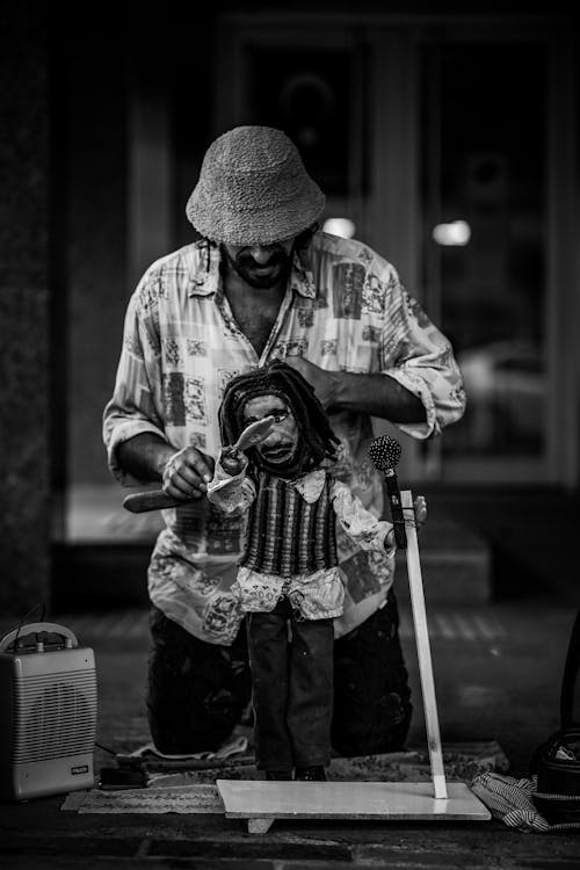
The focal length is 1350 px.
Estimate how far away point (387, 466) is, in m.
3.527
